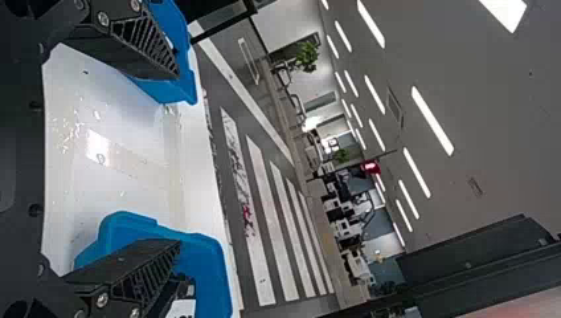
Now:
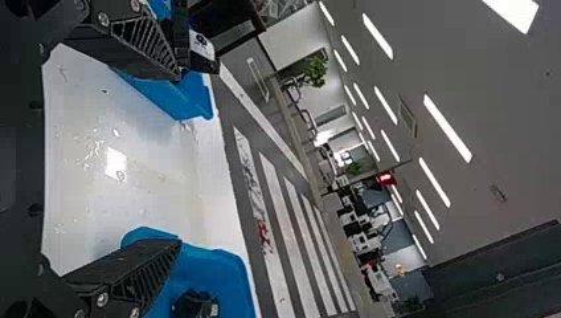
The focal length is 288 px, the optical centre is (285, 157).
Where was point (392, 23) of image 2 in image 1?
[386, 11]
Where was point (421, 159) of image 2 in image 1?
[405, 150]
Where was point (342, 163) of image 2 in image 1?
[328, 150]
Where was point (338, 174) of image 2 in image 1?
[324, 160]
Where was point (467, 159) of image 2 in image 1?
[449, 152]
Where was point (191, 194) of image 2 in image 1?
[172, 178]
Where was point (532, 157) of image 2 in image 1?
[509, 153]
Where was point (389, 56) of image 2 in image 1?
[381, 45]
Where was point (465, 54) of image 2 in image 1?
[454, 49]
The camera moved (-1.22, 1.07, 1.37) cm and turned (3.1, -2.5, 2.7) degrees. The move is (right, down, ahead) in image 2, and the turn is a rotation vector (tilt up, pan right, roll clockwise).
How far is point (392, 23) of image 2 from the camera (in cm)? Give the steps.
Match in image 1: (386, 11)
Lens distortion: small
Corrected for the turn = (386, 11) rotated by (-3.1, 2.5, -2.7) degrees = (391, 23)
Shift in x = 391 - 392 = -1 px, too small to triangulate
Depth ≈ 463.5 cm
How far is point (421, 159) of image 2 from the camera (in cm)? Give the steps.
Match in image 1: (405, 150)
Lens distortion: small
Corrected for the turn = (405, 150) rotated by (-3.1, 2.5, -2.7) degrees = (420, 160)
Shift in x = 420 - 421 = -1 px, too small to triangulate
Depth ≈ 627.8 cm
